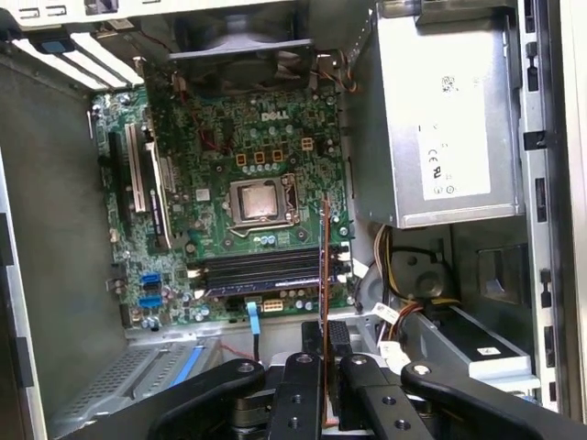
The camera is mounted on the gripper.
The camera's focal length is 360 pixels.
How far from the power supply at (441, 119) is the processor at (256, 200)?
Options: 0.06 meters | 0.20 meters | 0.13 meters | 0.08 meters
0.20 meters
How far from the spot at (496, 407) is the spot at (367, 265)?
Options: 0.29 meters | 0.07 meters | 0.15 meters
0.29 meters
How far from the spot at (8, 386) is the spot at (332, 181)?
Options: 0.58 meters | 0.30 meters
0.30 meters
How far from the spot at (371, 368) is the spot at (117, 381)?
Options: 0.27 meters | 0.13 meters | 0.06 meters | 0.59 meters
0.27 meters
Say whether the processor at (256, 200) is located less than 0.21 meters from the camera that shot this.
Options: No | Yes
No
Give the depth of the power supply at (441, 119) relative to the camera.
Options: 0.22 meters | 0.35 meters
0.22 meters
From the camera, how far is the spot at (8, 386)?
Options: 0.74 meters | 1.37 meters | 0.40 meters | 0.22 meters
0.22 meters
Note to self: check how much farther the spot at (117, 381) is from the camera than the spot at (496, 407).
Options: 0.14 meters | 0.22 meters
0.22 meters
